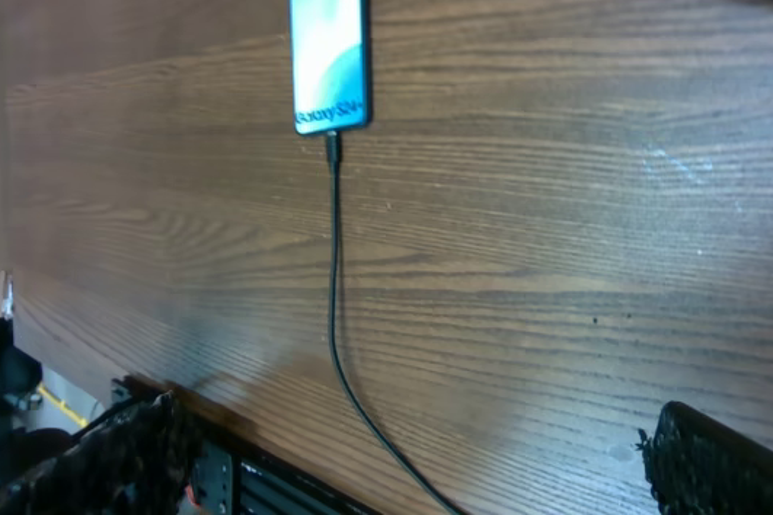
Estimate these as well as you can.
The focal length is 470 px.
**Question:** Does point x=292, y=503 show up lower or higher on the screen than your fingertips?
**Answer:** Lower

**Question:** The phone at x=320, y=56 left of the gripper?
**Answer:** Yep

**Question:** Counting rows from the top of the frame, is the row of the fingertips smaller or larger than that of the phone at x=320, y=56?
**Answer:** Larger

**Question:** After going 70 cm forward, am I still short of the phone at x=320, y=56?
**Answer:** Nope

